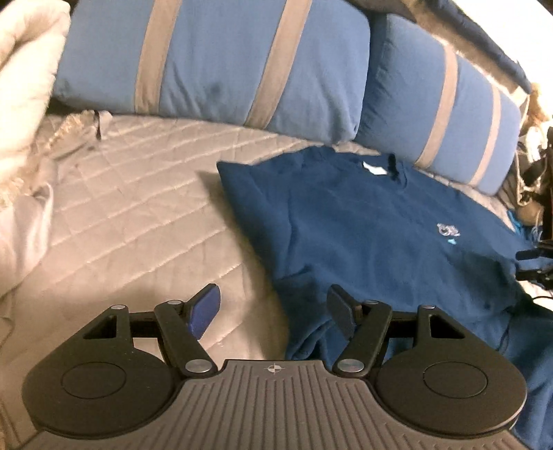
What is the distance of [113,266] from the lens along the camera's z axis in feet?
0.630

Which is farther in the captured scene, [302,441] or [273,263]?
[273,263]

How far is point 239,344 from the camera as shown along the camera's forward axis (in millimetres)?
181

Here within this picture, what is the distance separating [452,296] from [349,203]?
0.175 m

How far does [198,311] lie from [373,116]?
0.484 metres

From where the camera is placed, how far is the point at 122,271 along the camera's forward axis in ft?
0.631

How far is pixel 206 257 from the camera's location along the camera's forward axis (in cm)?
22.9

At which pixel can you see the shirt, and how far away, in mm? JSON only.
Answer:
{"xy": [363, 235], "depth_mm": 265}

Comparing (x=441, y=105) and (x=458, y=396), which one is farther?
(x=441, y=105)

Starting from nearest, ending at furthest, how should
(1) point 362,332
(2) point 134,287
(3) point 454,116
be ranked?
(1) point 362,332
(2) point 134,287
(3) point 454,116

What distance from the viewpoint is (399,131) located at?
17.92 inches

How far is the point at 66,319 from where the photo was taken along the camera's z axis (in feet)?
0.475

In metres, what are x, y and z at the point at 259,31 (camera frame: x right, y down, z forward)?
(-0.023, -0.310, 0.309)

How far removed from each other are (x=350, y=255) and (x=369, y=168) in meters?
0.230

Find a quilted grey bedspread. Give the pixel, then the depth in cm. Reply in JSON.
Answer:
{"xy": [131, 222], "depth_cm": 23.0}

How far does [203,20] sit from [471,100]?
0.596 m

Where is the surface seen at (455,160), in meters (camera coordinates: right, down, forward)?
(0.445, -0.174, 0.497)

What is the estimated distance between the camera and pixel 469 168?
20.21 inches

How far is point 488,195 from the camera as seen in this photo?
588 millimetres
